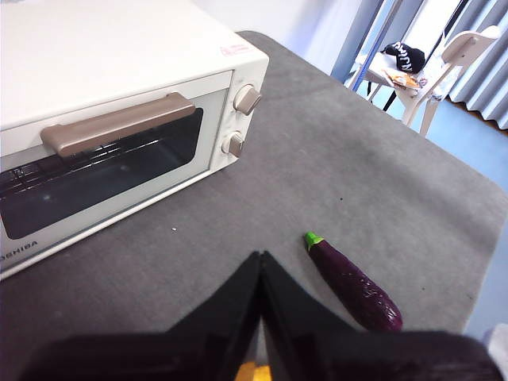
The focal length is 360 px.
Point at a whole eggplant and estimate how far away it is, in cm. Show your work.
Location: (354, 283)
Opposite edges: (335, 295), (364, 272)
Size in pixels = sqrt((364 - 335)^2 + (295 - 272)^2) = 37 px
Actual size: about 4.8 cm
Distance from the camera = focal length * actual size / size in pixels = 360 * 4.8 / 37 = 46.7 cm
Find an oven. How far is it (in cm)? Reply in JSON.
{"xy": [120, 120], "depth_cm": 30.9}
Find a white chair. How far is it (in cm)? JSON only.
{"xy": [444, 63], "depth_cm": 168.1}
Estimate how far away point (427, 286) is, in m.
0.54
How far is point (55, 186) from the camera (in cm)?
33.3
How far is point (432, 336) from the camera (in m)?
0.06
